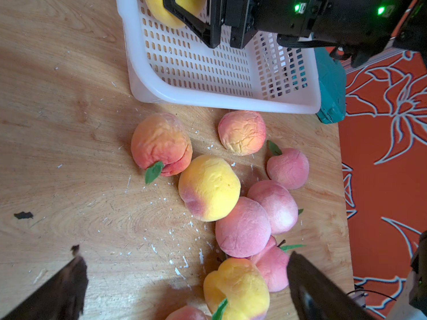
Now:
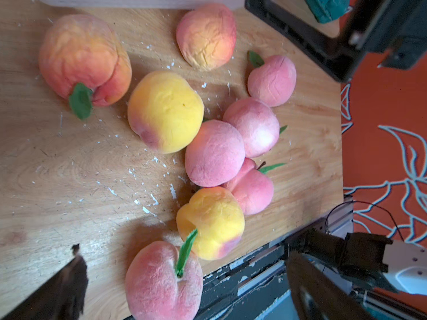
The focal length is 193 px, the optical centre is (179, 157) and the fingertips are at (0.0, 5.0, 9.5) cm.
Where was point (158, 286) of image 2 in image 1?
out of view
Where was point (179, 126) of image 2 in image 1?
[223, 201]
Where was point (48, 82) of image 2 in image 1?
[134, 156]
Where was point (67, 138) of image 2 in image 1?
[129, 197]
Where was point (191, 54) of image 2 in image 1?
[230, 142]
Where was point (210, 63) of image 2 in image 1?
[244, 151]
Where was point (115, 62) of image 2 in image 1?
[185, 149]
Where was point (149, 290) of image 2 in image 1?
out of view
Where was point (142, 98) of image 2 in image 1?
[198, 176]
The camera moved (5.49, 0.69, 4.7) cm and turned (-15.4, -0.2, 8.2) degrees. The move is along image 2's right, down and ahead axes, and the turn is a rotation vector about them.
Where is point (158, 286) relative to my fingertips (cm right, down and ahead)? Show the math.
Match in image 1: out of view, so can't triangulate
Estimated depth ≈ 17.5 cm
Right of the camera ≈ -1.9 cm
Down from the camera ≈ 11.1 cm
Offset = (right, down, depth) - fingertips = (-1.9, 11.1, 17.5) - (0.0, 5.0, 9.5) = (-1.9, 6.1, 8.0) cm
If I closed now, would that point be between the fingertips? no
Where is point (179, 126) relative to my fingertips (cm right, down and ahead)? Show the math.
Match in image 1: (223, 201)
Lens distortion: small
Without the rotation = (223, 201) rotated by (15.4, 0.2, -8.2) degrees = (225, 142)
Shift in x = 225 - 179 = 46 px
Pixels from centre = 225 - 179 = 46 px
Depth = (focal length · move right - pixels from centre · move ahead) / shift = (193 · 5.49 - 46 · 4.7) / 46 = (1059.57 - 216.2) / 46 = 843.37 / 46 = 18.3 cm
Right of the camera = (x - centre x) · depth / focal length = (179 - 179) · 18.3 / 193 = 0.0 cm
Down from the camera = (y - centre y) · depth / focal length = (126 - 157) · 18.3 / 193 = -2.9 cm
Offset = (right, down, depth) - fingertips = (0.0, -2.9, 18.3) - (0.0, 5.0, 9.5) = (0.0, -7.9, 8.8) cm
If I closed now, would that point be between the fingertips? no
